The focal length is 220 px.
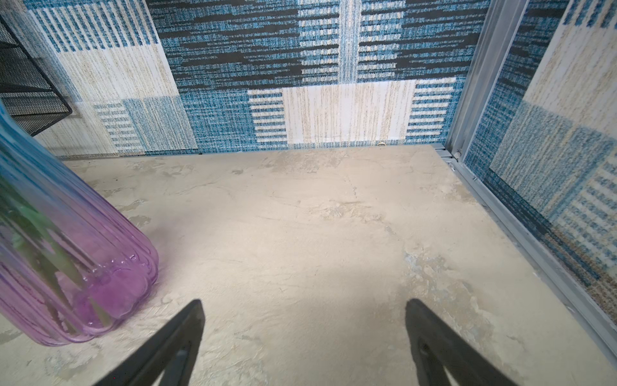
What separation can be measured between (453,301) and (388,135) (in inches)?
12.91

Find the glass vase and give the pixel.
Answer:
(66, 261)

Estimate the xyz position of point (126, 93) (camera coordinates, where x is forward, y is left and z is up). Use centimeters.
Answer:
(45.0, 37.2, 18.9)

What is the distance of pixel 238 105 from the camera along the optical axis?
1.491 feet

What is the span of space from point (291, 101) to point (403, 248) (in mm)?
331

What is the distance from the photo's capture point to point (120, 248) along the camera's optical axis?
0.193 m

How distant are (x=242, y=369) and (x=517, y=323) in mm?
246

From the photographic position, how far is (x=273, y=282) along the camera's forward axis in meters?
0.240

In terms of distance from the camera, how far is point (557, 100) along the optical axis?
0.281 metres

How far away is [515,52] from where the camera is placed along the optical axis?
33.5cm

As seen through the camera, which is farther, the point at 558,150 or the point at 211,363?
the point at 558,150

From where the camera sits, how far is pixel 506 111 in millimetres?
356

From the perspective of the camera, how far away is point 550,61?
0.290 meters

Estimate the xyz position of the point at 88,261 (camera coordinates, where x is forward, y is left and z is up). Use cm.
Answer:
(17.6, 17.6, -5.3)

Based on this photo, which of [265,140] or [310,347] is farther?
[265,140]

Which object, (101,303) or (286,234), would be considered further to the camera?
(286,234)

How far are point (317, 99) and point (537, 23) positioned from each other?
331 mm

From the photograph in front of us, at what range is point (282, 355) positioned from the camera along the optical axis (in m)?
0.188
